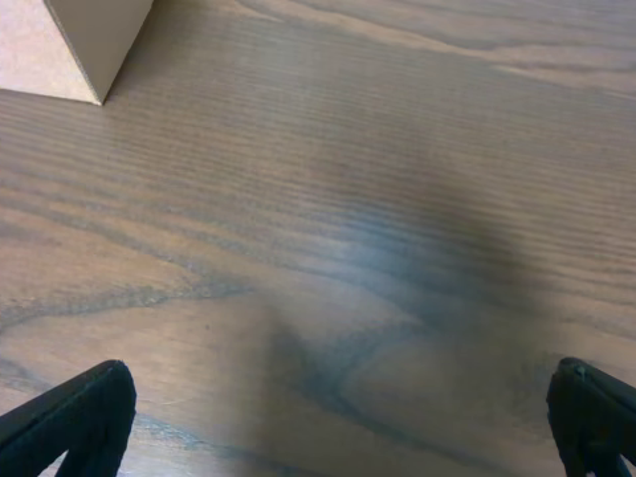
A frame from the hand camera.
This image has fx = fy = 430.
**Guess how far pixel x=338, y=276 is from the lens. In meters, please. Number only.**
0.20

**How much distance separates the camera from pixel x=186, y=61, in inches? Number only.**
10

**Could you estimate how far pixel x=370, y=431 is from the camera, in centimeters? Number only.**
17

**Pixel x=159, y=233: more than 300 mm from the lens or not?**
No

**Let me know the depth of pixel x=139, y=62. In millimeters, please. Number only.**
249

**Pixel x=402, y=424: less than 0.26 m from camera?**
Yes

